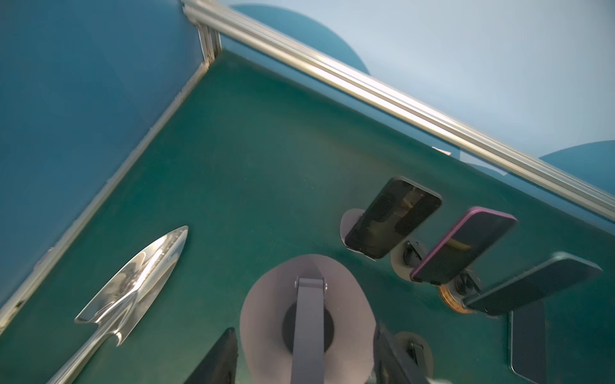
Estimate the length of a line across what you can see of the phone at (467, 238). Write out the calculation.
Real size ≈ 14.6 cm
Opposite edges: (420, 281), (498, 211)
Size in the image = sqrt((498 - 420)^2 + (281 - 211)^2) = 105 px
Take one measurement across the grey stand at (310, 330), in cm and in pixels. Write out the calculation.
Real size ≈ 1.3 cm
Opposite edges: (294, 330), (324, 330)
Size in the image = 324 - 294 = 30 px
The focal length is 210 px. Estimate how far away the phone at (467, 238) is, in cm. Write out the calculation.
Distance = focal length * real size / size in the image = 210 * 14.6 / 105 = 29.2 cm
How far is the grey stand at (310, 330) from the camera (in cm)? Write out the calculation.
Distance = focal length * real size / size in the image = 210 * 1.3 / 30 = 9.1 cm
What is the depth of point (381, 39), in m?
0.39
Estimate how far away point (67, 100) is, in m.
0.28
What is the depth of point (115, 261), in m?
0.31
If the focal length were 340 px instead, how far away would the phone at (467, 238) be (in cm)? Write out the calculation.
Distance = focal length * real size / size in the image = 340 * 14.6 / 105 = 47.3 cm
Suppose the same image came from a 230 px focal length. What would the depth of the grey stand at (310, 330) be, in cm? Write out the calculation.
Distance = focal length * real size / size in the image = 230 * 1.3 / 30 = 10.0 cm
